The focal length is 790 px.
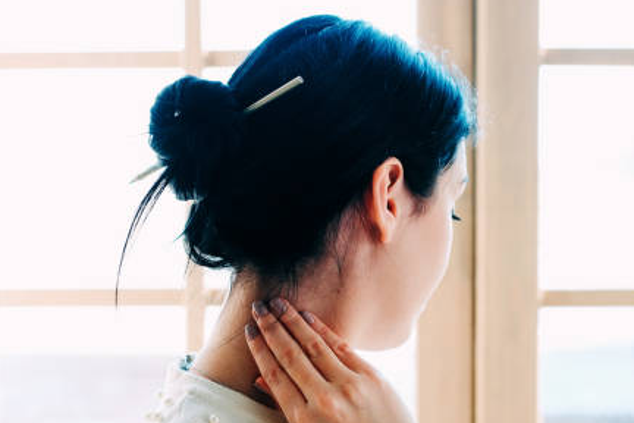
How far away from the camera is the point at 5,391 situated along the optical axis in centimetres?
125

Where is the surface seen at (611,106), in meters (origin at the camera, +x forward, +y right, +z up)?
(1.24, 0.45, 0.16)

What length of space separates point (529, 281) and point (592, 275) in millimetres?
114

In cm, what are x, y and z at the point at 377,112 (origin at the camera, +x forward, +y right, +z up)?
(73, 6, 9)

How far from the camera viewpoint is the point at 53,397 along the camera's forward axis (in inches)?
49.2

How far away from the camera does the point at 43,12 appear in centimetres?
123

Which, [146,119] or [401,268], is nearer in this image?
[401,268]

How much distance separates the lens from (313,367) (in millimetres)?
703

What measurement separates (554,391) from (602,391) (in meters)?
0.08

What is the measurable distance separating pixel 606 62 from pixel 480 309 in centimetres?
42

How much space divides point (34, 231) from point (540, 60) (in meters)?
0.82

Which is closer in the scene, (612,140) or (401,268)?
(401,268)

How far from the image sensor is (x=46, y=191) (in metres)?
1.23

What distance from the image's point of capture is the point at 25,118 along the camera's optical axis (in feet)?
4.04

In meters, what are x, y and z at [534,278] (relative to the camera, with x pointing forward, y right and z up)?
(1.19, 0.33, -0.10)

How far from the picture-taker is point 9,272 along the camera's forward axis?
1.23 m

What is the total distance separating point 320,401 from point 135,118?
0.69 meters

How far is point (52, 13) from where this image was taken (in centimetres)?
123

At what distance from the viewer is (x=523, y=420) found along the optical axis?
1.19 metres

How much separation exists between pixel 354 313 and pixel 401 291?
2.1 inches

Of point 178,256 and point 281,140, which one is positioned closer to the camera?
point 281,140
